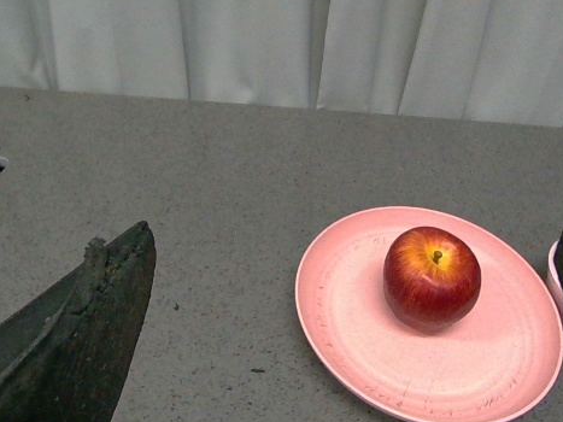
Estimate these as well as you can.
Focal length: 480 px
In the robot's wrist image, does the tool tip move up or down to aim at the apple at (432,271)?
down
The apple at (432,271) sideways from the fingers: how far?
right by 8.9 cm
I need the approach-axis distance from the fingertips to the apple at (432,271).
20.2 cm
